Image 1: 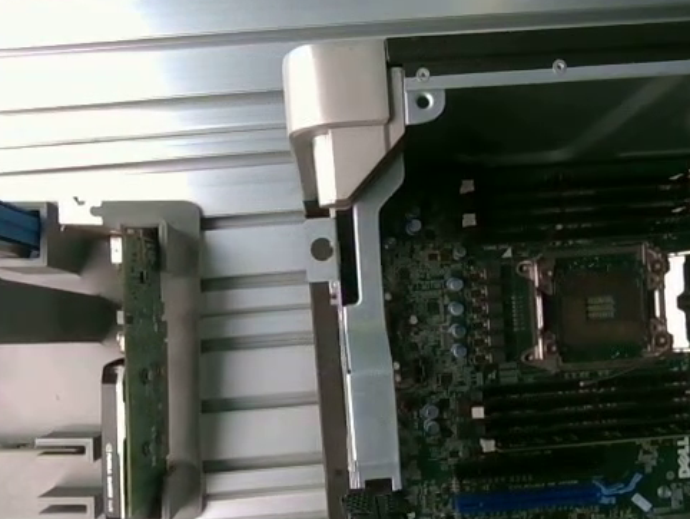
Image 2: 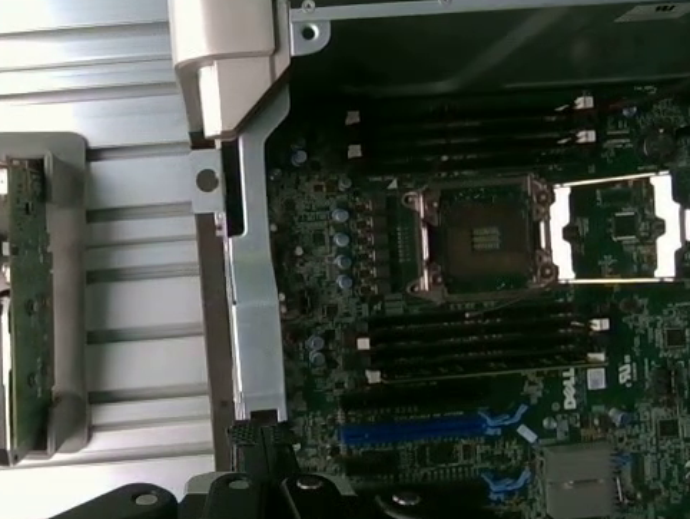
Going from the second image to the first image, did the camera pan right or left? left
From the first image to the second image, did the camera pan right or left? right
